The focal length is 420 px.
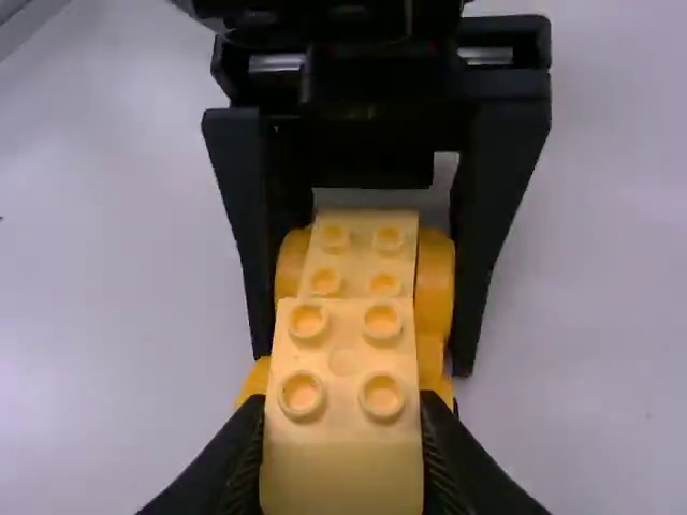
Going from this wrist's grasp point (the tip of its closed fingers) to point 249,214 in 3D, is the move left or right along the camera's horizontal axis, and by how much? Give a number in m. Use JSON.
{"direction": "left", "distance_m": 0.029}

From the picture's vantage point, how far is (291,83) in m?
0.13

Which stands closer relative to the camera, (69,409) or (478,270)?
(478,270)

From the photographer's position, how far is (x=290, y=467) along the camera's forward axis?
3.27 inches

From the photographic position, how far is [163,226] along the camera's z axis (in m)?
0.19

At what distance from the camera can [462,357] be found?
0.13m

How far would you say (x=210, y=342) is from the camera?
0.16m

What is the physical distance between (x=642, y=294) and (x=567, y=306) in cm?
2.7

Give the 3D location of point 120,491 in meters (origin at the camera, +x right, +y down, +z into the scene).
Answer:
(-0.070, 0.071, 0.129)

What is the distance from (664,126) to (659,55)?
0.211 ft

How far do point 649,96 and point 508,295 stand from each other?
0.15 metres

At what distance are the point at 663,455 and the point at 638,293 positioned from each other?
5.5cm

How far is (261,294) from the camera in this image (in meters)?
0.13

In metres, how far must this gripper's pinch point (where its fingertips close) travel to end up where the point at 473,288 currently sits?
0.05

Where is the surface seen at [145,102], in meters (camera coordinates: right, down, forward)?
(-0.123, -0.099, 0.258)

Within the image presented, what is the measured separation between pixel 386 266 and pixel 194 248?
103mm

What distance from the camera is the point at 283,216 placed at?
13.7 centimetres

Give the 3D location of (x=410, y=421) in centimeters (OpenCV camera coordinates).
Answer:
(1.3, 3.2, 8.5)

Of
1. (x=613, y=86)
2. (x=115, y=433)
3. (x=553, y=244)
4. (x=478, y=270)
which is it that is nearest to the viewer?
(x=478, y=270)

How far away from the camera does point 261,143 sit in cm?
11.9

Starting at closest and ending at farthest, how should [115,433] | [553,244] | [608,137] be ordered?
[115,433] → [553,244] → [608,137]

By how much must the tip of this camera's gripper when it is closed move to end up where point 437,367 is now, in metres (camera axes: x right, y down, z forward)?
(0.023, -0.008, 0.013)

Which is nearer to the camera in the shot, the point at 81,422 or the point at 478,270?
the point at 478,270

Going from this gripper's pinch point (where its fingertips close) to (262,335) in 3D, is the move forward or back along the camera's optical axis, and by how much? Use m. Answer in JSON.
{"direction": "forward", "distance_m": 0.038}

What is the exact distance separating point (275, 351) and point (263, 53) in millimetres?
91

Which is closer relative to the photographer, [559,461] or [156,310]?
[559,461]

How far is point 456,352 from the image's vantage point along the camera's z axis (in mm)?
129
